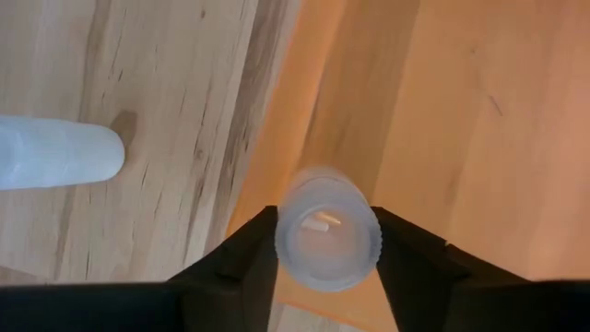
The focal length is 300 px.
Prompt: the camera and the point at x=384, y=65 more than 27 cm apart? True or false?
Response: false

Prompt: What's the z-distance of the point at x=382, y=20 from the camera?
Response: The camera is 16.5 cm from the point at x=382, y=20.

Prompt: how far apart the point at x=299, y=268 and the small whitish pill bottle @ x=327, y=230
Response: Roughly 1.5 cm.

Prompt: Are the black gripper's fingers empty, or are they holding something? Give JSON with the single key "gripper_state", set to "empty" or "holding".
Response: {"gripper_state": "holding"}

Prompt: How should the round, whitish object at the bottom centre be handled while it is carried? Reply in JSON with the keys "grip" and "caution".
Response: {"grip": "hold it by opposite sides with gentle, steady pressure", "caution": "avoid squeezing hard or letting it slip"}

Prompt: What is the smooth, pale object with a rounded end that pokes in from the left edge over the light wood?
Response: It looks like a white plastic bottle.

